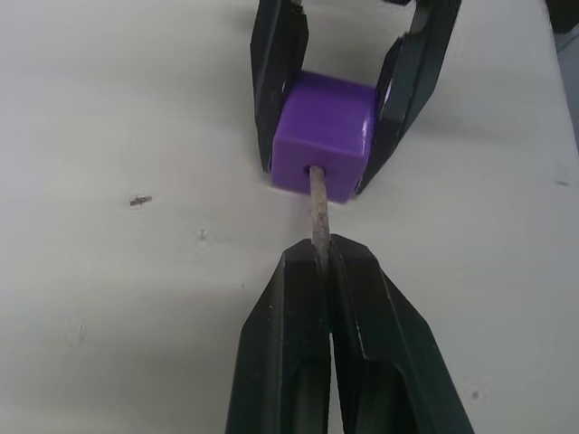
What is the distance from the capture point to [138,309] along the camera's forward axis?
10.6cm

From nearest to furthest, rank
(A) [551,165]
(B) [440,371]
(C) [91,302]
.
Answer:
1. (B) [440,371]
2. (C) [91,302]
3. (A) [551,165]

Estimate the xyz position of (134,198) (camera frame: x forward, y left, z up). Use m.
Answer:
(0.121, 0.052, 0.006)

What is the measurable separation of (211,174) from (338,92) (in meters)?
0.052

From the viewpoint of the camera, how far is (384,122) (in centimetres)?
10.9

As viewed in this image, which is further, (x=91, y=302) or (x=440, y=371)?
(x=91, y=302)

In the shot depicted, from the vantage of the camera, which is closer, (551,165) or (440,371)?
(440,371)

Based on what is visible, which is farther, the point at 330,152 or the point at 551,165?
the point at 551,165

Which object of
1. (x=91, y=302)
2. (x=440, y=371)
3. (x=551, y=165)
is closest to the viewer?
(x=440, y=371)

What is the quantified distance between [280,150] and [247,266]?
38 mm

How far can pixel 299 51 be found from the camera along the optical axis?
117 mm

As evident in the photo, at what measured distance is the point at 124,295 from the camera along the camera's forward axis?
0.353 ft

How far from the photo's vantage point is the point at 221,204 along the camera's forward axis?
0.400 ft

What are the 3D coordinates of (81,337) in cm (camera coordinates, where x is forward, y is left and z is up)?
(10.2, 5.9, -3.5)

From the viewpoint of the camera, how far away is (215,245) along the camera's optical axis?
0.116 meters

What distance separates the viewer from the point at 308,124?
4.26 inches

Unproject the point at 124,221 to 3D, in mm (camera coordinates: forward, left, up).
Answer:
(118, 54, -2)

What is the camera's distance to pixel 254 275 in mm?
112

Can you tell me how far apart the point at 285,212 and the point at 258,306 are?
0.182ft

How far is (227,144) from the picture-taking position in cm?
13.2

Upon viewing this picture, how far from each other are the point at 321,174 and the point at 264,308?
56 millimetres

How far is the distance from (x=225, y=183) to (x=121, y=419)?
0.249 ft
